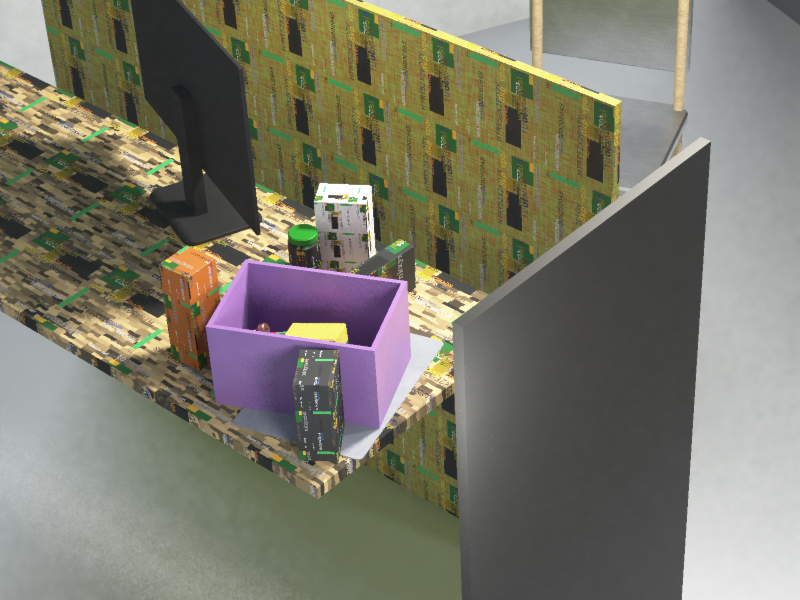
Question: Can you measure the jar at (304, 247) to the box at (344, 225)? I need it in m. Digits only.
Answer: 0.09

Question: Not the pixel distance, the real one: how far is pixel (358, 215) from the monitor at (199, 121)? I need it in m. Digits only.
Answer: 0.38

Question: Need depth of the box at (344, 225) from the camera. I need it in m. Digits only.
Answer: 3.55

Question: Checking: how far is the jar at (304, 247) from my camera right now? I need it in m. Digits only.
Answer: 3.53

